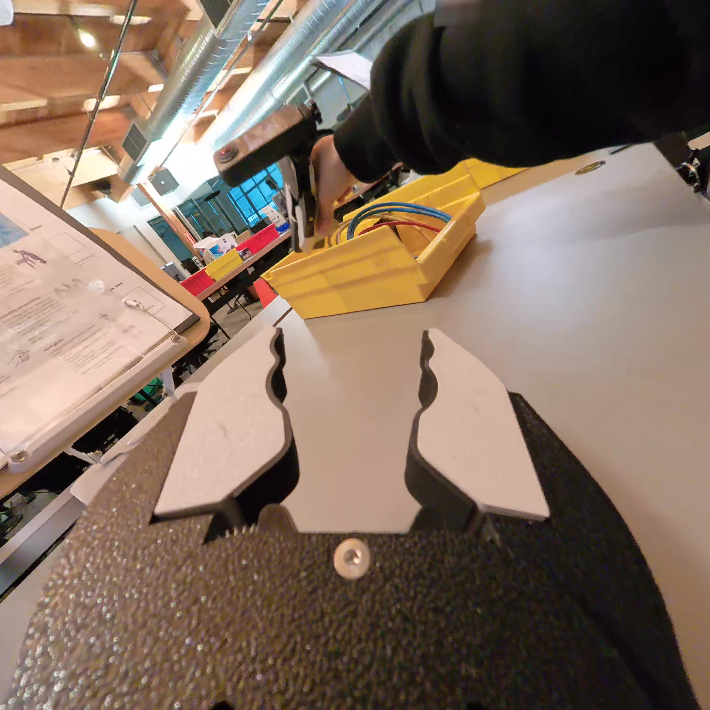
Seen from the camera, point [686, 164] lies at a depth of 41.8 cm.
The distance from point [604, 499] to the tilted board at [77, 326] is 51.8 cm.
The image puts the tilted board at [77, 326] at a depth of 37.9 cm.
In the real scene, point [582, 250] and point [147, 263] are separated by 55.9 cm, point to point.
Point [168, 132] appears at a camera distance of 436.9 cm.
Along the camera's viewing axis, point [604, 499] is 6.2 cm out.
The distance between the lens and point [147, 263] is 45.4 cm.
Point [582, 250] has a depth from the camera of 28.0 cm.
